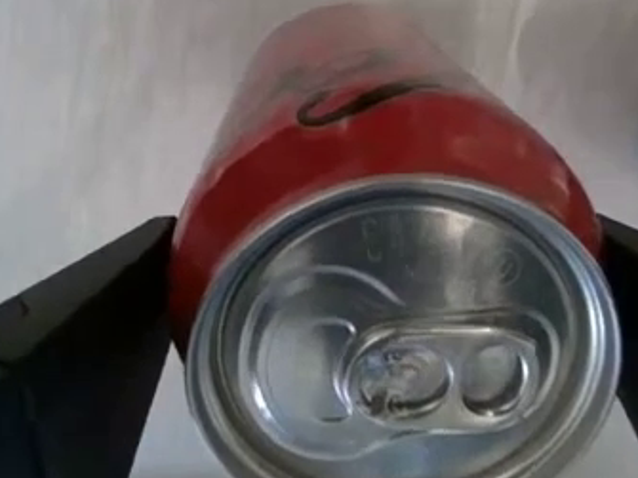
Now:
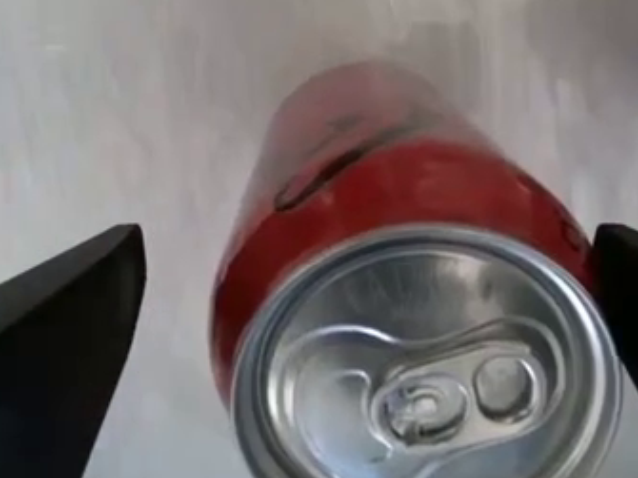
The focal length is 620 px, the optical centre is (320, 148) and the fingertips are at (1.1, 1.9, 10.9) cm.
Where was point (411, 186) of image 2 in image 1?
[448, 139]
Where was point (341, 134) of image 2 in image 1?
[369, 67]
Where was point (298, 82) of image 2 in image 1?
[296, 12]
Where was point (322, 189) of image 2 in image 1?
[351, 117]
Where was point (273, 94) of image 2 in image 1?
[262, 19]
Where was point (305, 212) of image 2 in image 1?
[328, 136]
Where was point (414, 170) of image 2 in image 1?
[452, 123]
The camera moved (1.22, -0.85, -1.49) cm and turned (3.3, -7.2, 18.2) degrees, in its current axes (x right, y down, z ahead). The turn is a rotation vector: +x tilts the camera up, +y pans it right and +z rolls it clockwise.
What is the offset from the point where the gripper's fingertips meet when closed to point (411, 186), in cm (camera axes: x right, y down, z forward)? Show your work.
In image 1: (448, 139)
Lens distortion: small
With the camera's turn undone = (448, 139) rotated by (-3.3, 7.2, -18.2) degrees = (526, 121)
Disparity in x = 526 − 411 = 115 px
Pixels from centre = 526 − 320 = 206 px
Depth = (focal length × move right − pixels from centre × move ahead) / disparity = (620 × 1.22 − 206 × (-1.49)) / 115 = (756.4 − (-306.94)) / 115 = 1063.34 / 115 = 9.2 cm
Right of the camera = (x − centre x) × depth / focal length = (411 − 320) × 9.2 / 620 = 1.4 cm
Down from the camera = (y − centre y) × depth / focal length = (186 − 148) × 9.2 / 620 = 0.6 cm
Offset = (right, down, depth) − fingertips = (1.4, 0.6, 9.2) − (1.1, 1.9, 10.9) = (0.3, -1.3, -1.7) cm
Between the fingers? no
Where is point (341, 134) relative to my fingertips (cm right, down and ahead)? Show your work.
In image 1: (369, 67)
Lens distortion: small
With the camera's turn undone = (369, 67) rotated by (-3.3, 7.2, -18.2) degrees = (424, 78)
Disparity in x = 424 − 341 = 83 px
Pixels from centre = 424 − 320 = 104 px
Depth = (focal length × move right − pixels from centre × move ahead) / disparity = (620 × 1.22 − 104 × (-1.49)) / 83 = (756.4 − (-154.96)) / 83 = 911.36 / 83 = 11.0 cm
Right of the camera = (x − centre x) × depth / focal length = (341 − 320) × 11.0 / 620 = 0.4 cm
Down from the camera = (y − centre y) × depth / focal length = (134 − 148) × 11.0 / 620 = -0.2 cm
Offset = (right, down, depth) − fingertips = (0.4, -0.2, 11.0) − (1.1, 1.9, 10.9) = (-0.7, -2.1, 0.1) cm
Between the fingers? no
